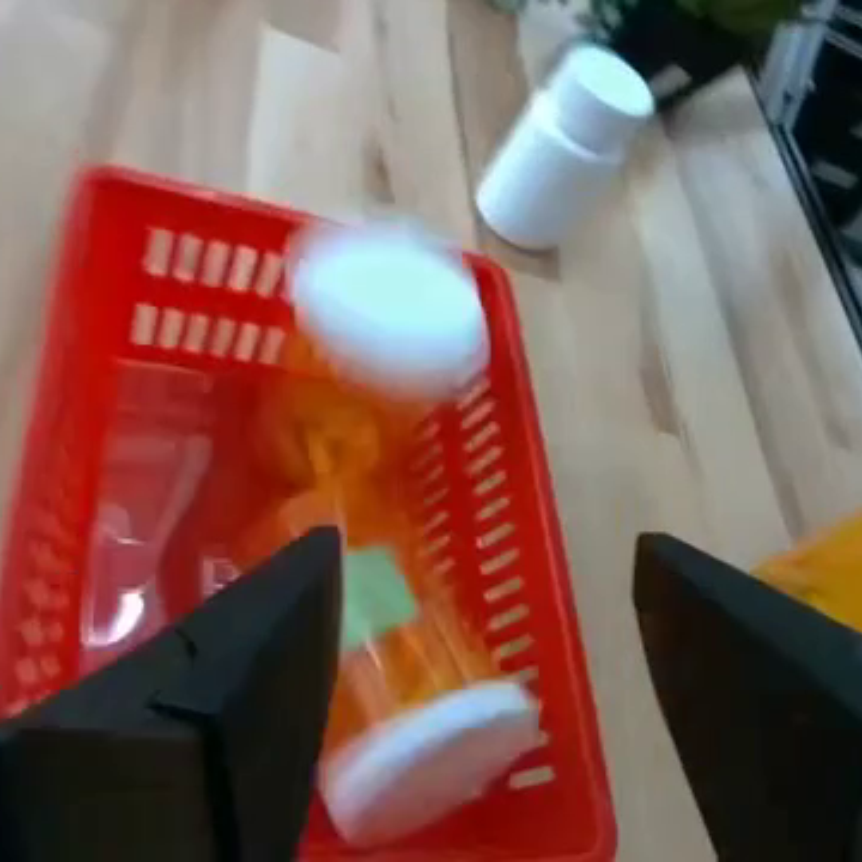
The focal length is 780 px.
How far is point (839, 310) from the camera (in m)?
0.411
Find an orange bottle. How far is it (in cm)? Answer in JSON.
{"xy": [432, 719], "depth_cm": 14.1}
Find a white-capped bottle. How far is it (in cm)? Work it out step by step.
Position in the image: (554, 168)
Opposite edges: (500, 236), (627, 64)
Size in pixels = √((627 - 500)² + (236 - 64)²) = 214 px
Real size ≈ 7.7 cm
Depth = focal length × real size / size in pixels = 780 × 7.7 / 214 = 28.1 cm
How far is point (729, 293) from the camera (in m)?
0.372
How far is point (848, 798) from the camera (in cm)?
6.3
